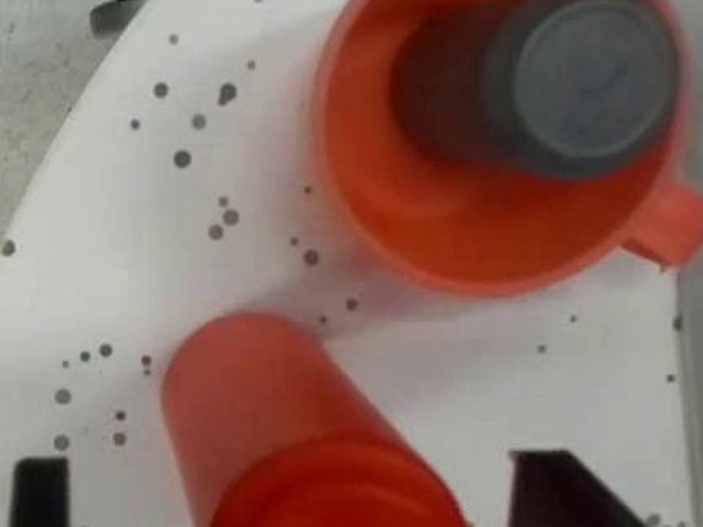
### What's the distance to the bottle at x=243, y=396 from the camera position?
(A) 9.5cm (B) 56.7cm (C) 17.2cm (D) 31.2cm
C

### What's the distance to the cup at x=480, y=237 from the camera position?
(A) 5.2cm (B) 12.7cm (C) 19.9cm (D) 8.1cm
C

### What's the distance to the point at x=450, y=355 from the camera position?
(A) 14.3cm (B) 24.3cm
B

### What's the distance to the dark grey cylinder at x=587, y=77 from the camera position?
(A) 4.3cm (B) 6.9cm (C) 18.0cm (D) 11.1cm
C

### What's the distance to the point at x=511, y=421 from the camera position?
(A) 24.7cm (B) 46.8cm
A

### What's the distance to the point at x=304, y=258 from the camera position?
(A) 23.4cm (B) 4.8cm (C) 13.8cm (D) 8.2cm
A

